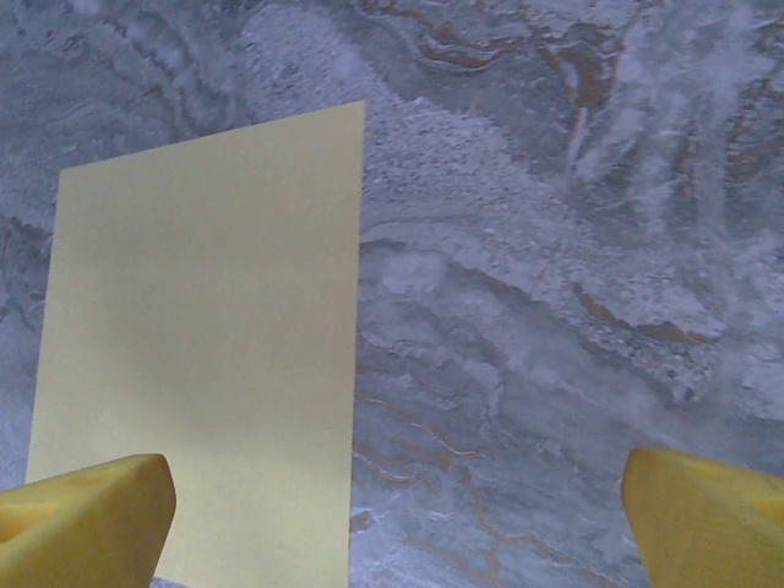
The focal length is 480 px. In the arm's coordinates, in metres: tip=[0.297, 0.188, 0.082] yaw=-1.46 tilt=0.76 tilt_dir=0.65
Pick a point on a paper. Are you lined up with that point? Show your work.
Paper: at (200, 321)
Spot straight below the gripper: (490, 440)
Error right in the image ≈ -0.126 m
Error up in the image ≈ 0.046 m
Image right, in the arm's axes = (cos(yaw), sin(yaw)) = (cos(-1.46), sin(-1.46)) = (0.111, -0.994)
Image up, in the arm's axes = (-sin(yaw), cos(yaw)) = (0.994, 0.111)
Move = error right × image right + error up × image up = -0.126 × (0.111, -0.994) + 0.046 × (0.994, 0.111) = (0.032, 0.130) m
New position = tip + move = (0.297, 0.188) + (0.032, 0.130) = (0.329, 0.318) m
Length of the move = √(0.032² + 0.130²) = 0.134 m
Lined up (within 0.02 m)? 0.134 ≥ 0.02, so no
